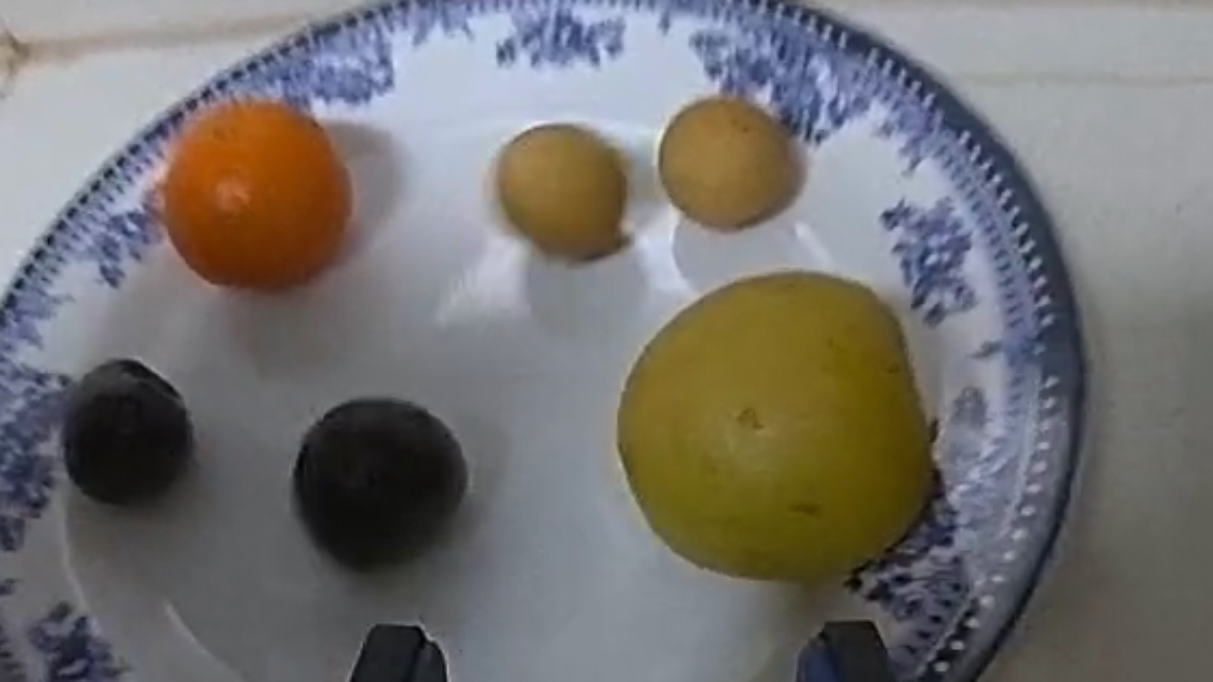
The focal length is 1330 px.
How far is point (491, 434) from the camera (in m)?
0.243
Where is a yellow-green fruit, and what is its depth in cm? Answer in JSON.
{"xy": [773, 432], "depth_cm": 18.6}
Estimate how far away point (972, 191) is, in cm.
24.8
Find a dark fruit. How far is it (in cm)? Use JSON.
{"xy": [378, 480], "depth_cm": 21.4}
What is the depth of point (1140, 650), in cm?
19.9
